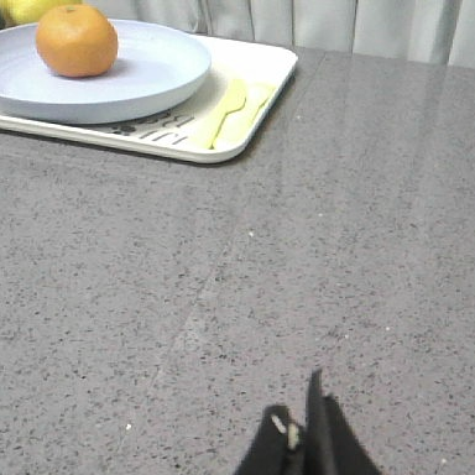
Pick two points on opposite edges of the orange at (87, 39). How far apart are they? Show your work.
True size ~ 7.2 cm
Edges: (36, 44), (116, 37)
Size in pixels = sqrt((116 - 36)**2 + (44 - 37)**2) = 80 px
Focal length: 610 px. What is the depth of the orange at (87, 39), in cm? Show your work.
Depth = focal length * true size / size in pixels = 610 * 7.2 / 80 = 54.9 cm
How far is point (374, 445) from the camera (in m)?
0.286
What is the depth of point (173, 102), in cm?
53.4
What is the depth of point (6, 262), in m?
0.374
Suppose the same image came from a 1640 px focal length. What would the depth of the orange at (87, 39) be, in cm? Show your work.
Depth = focal length * true size / size in pixels = 1640 * 7.2 / 80 = 147.6 cm
